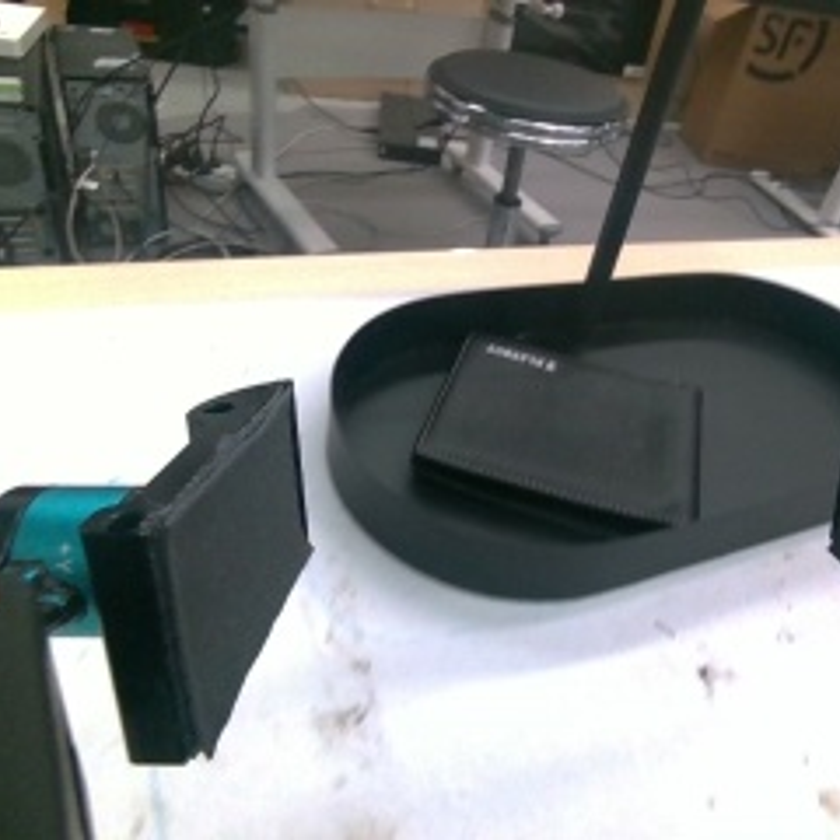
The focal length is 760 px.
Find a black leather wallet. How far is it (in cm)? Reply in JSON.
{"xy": [561, 435], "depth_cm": 31.1}
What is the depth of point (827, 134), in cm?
249.3
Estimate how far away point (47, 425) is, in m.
0.286
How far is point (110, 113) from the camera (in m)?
1.364
